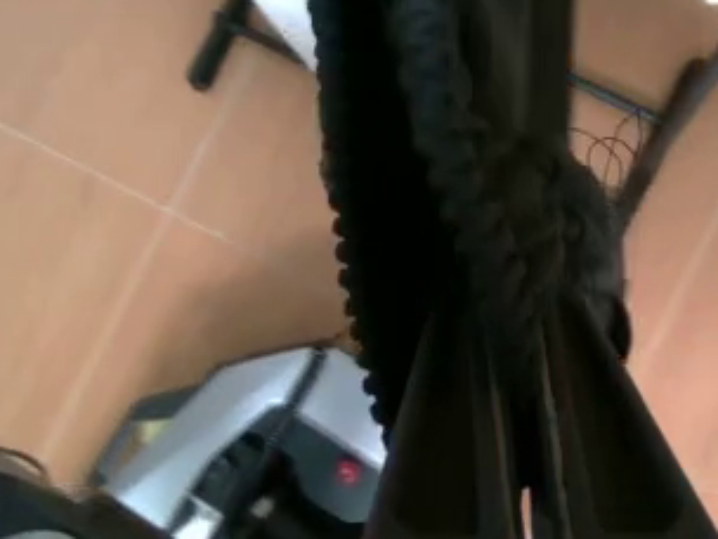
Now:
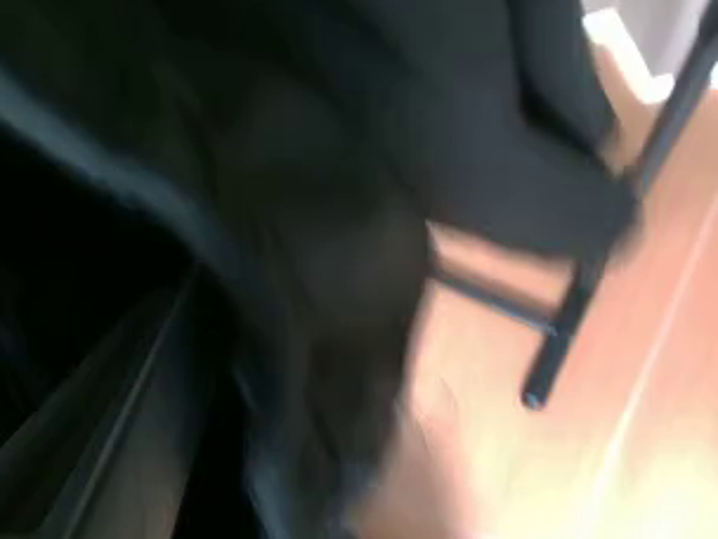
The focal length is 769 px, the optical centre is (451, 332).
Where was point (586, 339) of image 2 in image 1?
[643, 226]
